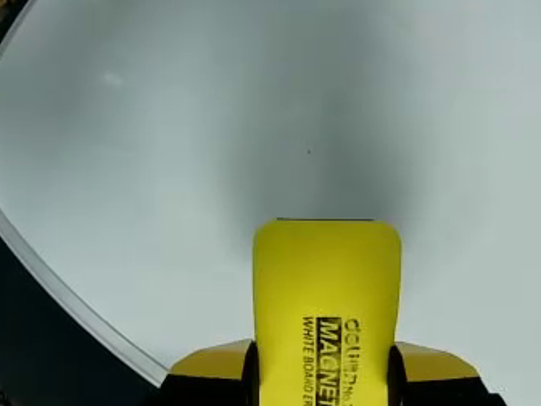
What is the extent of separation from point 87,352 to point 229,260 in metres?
0.133

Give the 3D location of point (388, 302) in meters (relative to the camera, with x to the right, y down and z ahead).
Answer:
(0.037, 0.032, 0.102)

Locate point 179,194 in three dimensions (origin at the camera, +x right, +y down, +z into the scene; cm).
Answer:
(-5.3, -0.5, 19.3)

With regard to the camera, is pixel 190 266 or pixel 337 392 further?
pixel 190 266

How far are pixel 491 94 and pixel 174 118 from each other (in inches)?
7.73

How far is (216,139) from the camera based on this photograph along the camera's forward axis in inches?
7.51

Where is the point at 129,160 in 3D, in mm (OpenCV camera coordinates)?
(-88, -26, 198)

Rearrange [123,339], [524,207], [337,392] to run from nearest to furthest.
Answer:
1. [337,392]
2. [524,207]
3. [123,339]

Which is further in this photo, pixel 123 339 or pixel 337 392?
pixel 123 339

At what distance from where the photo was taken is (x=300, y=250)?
10.7cm

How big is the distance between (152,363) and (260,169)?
14.1cm

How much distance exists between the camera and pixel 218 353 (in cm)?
9.8

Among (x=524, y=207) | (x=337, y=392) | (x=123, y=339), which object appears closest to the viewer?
(x=337, y=392)

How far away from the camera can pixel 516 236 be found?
168mm

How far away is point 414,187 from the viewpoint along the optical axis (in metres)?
0.177

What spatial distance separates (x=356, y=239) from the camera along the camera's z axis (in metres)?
0.107

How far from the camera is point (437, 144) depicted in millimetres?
175

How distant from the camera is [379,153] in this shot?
7.07 inches

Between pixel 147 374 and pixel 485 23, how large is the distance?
12.84 inches

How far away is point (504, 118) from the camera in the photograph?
0.557 ft

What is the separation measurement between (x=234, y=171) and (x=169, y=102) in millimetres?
61

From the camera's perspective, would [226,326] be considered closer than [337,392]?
No

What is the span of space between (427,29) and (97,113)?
0.221m
